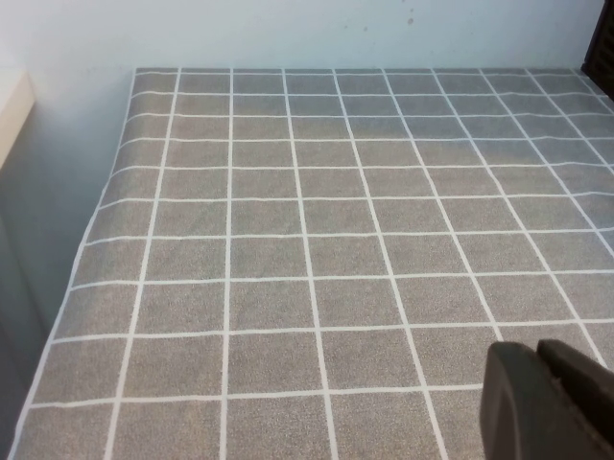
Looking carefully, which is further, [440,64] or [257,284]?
[440,64]

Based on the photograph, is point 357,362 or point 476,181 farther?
point 476,181

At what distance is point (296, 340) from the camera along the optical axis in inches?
12.58

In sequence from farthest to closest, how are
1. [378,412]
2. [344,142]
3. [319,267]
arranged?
[344,142]
[319,267]
[378,412]

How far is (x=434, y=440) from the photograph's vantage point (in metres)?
0.28

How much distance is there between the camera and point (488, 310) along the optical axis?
0.34 metres

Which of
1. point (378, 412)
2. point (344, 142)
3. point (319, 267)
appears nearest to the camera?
point (378, 412)

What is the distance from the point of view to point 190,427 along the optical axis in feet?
0.91

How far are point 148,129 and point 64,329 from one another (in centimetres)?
22.3

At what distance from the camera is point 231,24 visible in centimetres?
55.6

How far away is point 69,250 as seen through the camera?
70.8 cm

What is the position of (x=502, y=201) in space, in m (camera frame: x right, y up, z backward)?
(0.146, 0.027, -0.428)

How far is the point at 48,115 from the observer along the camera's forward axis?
594mm

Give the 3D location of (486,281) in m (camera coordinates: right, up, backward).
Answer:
(0.114, -0.027, -0.362)

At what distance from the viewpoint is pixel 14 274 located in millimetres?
702

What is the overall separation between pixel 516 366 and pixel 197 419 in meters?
0.21

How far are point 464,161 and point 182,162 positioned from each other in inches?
8.90

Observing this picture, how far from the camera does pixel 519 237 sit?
0.40 meters

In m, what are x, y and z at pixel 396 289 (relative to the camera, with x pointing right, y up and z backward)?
(0.057, -0.032, -0.354)

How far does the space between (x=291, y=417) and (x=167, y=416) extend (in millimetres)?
60

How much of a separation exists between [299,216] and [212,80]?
0.23 m

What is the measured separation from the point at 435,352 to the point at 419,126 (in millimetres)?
257
